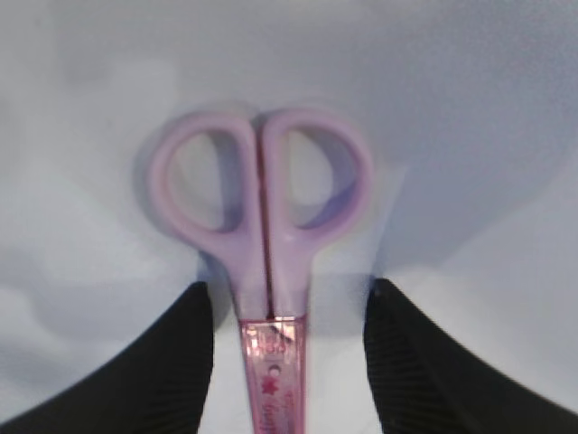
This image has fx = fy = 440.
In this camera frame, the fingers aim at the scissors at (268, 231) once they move up.
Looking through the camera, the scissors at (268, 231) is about 4.3 inches away.
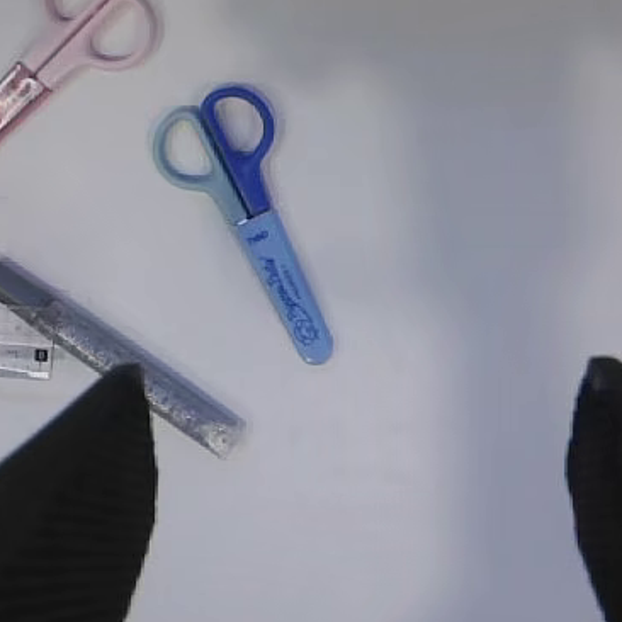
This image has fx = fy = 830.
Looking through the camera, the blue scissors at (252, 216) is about 13.8 inches away.
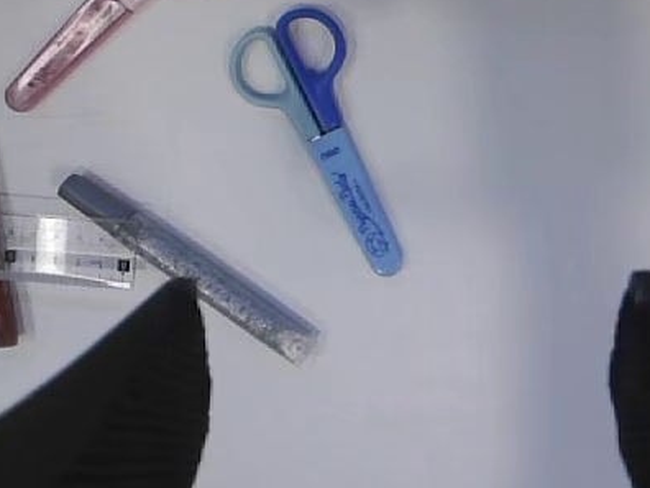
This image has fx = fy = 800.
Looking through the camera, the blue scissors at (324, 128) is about 13.8 inches away.
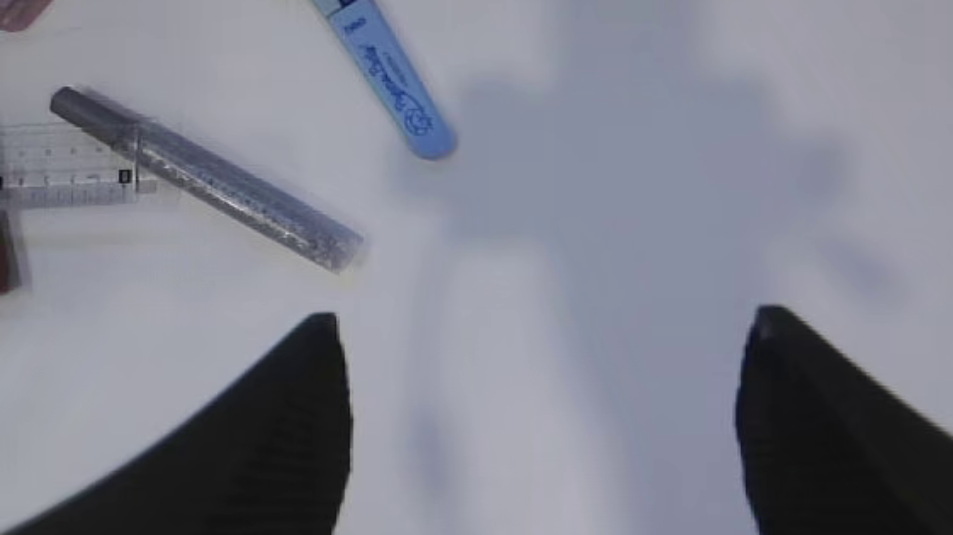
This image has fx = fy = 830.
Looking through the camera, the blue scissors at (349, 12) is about 12.6 inches away.
